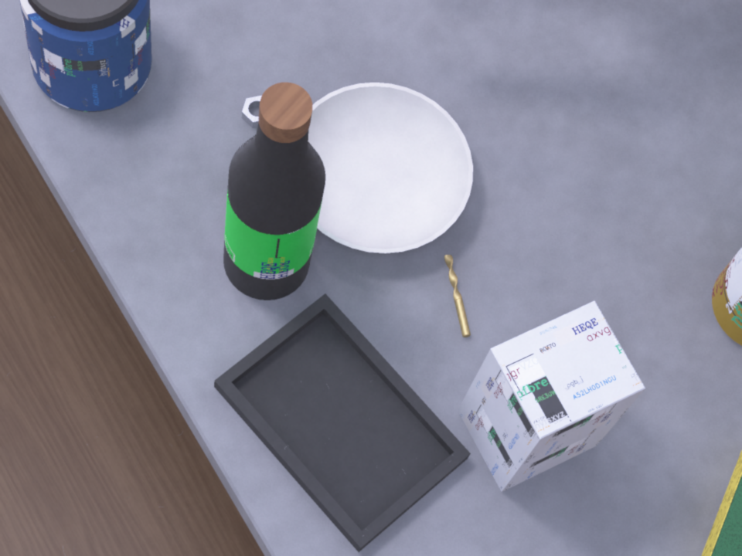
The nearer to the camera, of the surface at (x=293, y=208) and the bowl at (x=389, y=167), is the surface at (x=293, y=208).
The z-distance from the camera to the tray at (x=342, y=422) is 109.8 centimetres.
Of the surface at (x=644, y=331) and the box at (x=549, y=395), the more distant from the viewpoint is the surface at (x=644, y=331).
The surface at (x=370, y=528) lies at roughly 106.2 centimetres from the camera.
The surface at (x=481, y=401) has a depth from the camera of 105.3 centimetres.
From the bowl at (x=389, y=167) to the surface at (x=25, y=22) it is 27.1 centimetres.
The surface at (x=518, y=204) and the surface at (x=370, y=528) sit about 26.5 centimetres from each other.
